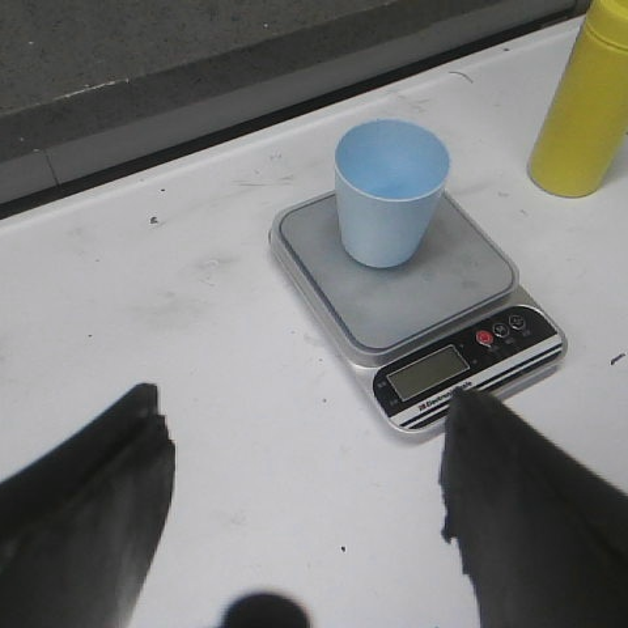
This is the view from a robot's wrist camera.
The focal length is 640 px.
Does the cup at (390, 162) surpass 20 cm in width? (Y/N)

N

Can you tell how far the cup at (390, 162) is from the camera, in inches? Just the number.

17.3

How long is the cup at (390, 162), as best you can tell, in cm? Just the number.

9.9

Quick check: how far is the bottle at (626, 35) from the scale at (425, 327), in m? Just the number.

0.241

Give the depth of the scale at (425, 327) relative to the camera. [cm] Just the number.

43.3

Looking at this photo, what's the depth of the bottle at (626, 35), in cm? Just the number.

44.0

